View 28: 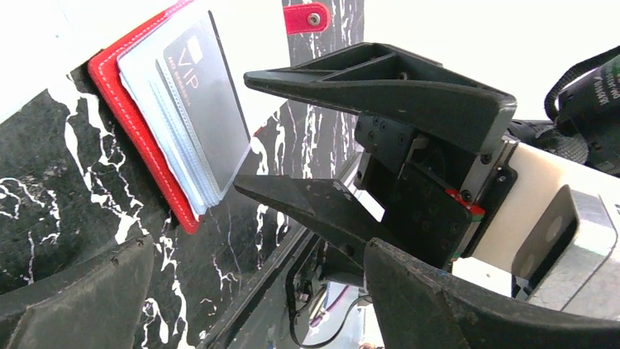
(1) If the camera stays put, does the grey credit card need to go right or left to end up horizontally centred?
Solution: Right
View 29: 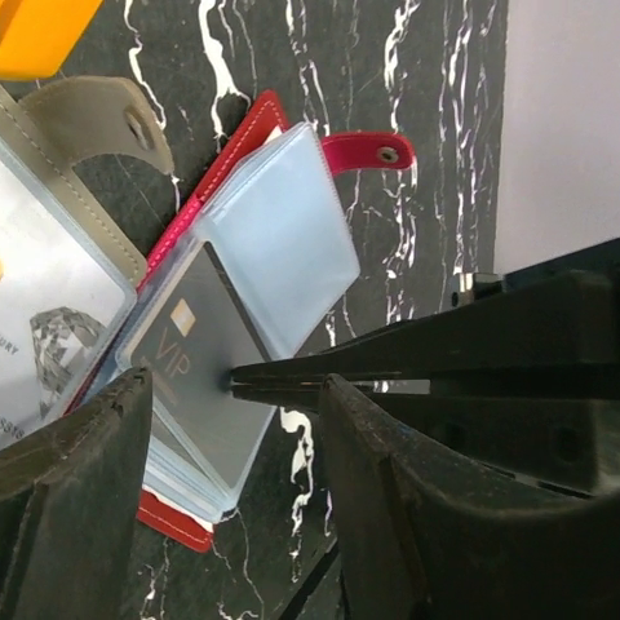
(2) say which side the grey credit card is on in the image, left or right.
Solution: Left
